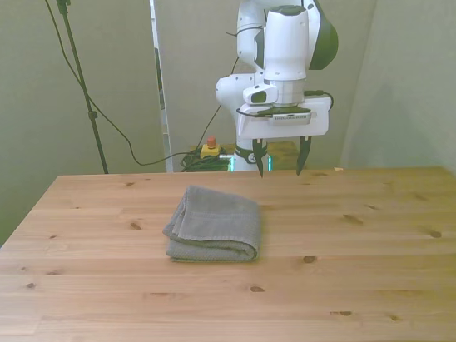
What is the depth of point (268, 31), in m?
0.634
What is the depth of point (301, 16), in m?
0.606
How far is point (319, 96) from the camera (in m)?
0.701
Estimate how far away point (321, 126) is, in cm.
71.5
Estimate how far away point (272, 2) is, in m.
0.812
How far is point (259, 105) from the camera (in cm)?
68.0
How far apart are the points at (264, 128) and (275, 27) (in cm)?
19.7
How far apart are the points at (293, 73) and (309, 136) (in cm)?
15.0
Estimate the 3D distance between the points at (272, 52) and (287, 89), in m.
0.075
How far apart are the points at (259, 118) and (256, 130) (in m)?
0.025
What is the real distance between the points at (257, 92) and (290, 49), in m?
0.100
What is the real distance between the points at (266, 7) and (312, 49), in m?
0.227
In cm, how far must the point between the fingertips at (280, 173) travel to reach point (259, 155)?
7.6
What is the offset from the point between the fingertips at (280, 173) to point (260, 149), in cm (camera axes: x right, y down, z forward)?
-5.3, -5.2, -3.9
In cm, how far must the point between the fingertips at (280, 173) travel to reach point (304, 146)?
8.7
